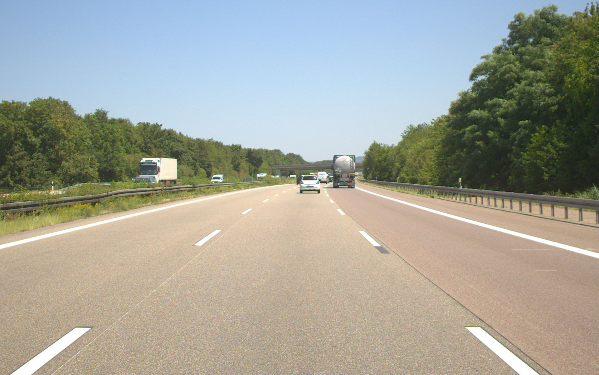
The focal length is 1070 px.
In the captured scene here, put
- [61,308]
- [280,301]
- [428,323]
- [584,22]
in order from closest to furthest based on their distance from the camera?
[428,323], [61,308], [280,301], [584,22]

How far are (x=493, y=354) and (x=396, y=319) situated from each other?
7.60ft

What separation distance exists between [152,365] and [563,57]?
6802cm

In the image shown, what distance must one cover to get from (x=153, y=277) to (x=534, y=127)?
6177 cm

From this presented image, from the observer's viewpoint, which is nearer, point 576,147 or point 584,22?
point 576,147

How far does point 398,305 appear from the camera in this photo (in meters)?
12.6

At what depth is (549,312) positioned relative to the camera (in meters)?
12.1

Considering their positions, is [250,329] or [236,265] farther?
[236,265]

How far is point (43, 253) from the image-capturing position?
20.1 metres

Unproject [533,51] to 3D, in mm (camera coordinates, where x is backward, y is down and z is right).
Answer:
(-78166, -9626, 17288)

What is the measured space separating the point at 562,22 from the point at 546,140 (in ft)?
54.8

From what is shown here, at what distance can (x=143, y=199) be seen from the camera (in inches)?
1935

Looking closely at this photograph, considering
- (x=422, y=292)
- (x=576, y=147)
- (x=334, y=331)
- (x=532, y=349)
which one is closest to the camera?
(x=532, y=349)

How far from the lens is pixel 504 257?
20064 mm

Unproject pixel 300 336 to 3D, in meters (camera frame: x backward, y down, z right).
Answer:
(-10.16, 1.44, 0.03)

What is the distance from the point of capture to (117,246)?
2251 centimetres

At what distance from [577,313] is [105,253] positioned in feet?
34.9

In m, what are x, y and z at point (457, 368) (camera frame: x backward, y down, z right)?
(-8.49, 1.46, 1.27)

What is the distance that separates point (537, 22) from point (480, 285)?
68.2 metres

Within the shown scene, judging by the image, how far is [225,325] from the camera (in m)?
10.8

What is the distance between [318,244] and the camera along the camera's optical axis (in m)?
23.2

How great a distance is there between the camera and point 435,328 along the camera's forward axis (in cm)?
1064
